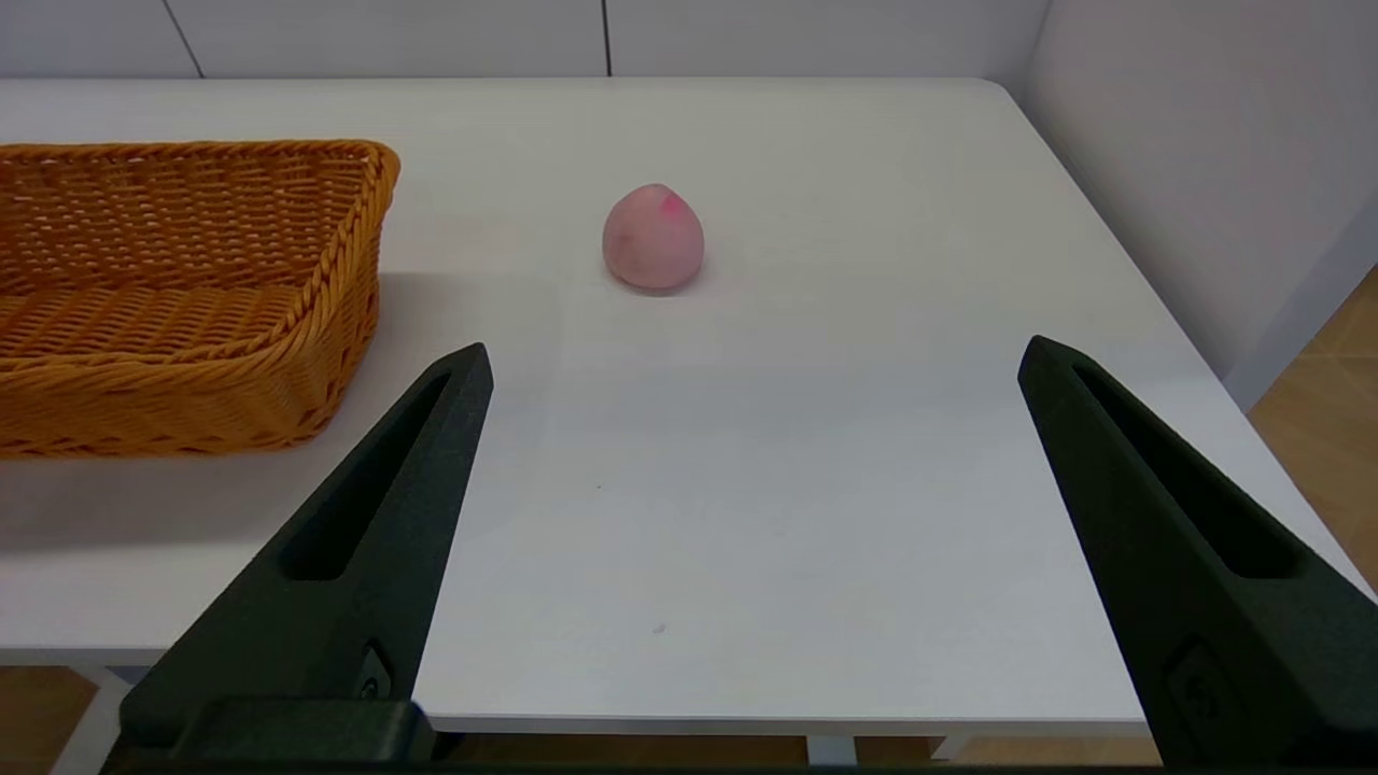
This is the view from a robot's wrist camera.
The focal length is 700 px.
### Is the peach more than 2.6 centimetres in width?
Yes

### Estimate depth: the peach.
The distance from the camera to the peach is 39.4 centimetres.

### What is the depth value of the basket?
Relative to the camera, the basket sits at a depth of 39.9 centimetres.

